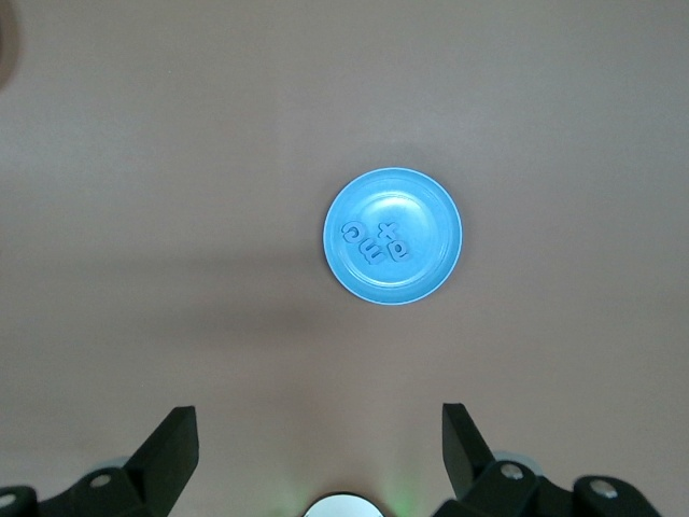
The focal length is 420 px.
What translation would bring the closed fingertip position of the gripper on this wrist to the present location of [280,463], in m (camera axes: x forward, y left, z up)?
(0.524, 0.100, -0.278)

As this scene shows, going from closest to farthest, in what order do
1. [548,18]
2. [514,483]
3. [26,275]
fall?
[514,483], [548,18], [26,275]

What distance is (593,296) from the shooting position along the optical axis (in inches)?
24.60

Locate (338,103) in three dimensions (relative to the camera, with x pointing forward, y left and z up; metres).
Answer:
(0.585, 0.012, 0.220)

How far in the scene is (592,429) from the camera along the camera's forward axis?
0.66m

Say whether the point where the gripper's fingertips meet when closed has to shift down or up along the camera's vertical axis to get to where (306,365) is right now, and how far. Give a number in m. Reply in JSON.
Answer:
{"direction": "down", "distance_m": 0.106}

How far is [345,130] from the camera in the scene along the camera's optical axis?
592 mm

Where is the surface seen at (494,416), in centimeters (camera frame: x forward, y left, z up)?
(66.3, -23.6, -25.0)

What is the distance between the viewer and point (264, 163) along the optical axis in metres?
0.60

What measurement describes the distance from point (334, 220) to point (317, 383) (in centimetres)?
26.2

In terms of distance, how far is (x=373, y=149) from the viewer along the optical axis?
1.955 ft

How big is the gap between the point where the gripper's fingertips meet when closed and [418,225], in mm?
471

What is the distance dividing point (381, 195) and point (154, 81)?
1.184 ft

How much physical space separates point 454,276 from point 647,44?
407 mm

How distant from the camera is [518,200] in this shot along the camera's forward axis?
60.3 cm

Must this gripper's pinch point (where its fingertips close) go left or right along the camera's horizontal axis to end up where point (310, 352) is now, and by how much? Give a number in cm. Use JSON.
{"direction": "left", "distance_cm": 4.6}

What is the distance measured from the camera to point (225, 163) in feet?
1.98

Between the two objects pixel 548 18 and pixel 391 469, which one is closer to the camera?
pixel 548 18

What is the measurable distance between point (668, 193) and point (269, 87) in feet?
1.94

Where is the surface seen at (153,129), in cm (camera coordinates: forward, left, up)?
(59.7, 27.9, 18.8)

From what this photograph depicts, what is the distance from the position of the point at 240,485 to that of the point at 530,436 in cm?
48.6

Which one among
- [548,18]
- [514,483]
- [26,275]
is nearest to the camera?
[514,483]

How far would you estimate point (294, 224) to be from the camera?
24.31 inches

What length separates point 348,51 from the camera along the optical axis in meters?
0.57

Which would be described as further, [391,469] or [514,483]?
[391,469]

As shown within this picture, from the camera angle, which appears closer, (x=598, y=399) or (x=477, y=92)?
(x=477, y=92)

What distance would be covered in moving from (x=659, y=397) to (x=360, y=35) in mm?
714
